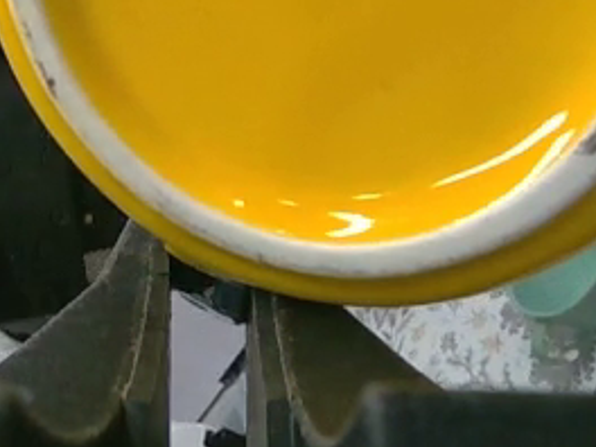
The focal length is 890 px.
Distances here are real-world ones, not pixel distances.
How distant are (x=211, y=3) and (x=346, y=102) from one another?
0.017 m

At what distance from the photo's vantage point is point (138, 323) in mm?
93

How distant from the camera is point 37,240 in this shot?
25.0 centimetres

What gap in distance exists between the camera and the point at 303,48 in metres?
0.088

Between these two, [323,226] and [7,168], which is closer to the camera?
[323,226]

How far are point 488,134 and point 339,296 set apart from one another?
24mm

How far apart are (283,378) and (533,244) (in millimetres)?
29

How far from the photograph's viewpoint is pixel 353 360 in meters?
0.086

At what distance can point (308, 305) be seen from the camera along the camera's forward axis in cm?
10.0

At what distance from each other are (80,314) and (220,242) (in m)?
0.017

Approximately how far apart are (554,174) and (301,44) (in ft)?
0.089

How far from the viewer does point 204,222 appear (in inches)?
3.72

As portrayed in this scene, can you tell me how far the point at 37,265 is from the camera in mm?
250

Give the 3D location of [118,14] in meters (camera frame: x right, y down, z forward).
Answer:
(-0.019, -0.022, 0.092)

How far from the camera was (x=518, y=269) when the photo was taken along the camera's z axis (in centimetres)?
9.2

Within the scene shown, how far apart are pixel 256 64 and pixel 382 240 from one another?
0.072ft

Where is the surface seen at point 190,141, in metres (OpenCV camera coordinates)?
(-0.012, -0.009, 0.095)

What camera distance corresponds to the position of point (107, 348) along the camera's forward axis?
8.7cm

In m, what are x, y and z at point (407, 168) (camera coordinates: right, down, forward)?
(0.011, -0.006, 0.091)
